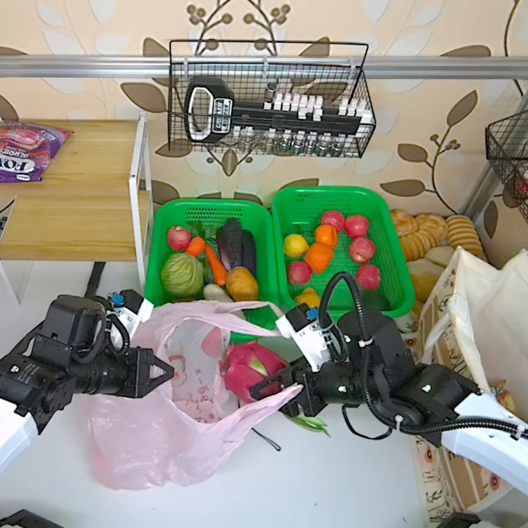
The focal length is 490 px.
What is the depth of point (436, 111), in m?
1.02
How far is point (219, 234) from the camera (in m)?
1.15
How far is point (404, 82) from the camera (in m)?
0.98
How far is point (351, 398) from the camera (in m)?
0.65
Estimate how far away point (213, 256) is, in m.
1.13
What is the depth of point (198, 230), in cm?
116.8
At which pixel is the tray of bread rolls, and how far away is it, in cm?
(428, 242), 112.4 cm
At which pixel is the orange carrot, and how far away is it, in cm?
(196, 246), 113.9 cm
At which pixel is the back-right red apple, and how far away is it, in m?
(356, 226), 1.153 m
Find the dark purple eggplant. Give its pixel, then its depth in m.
(235, 246), 1.095 m
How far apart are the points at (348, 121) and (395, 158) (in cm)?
32.7
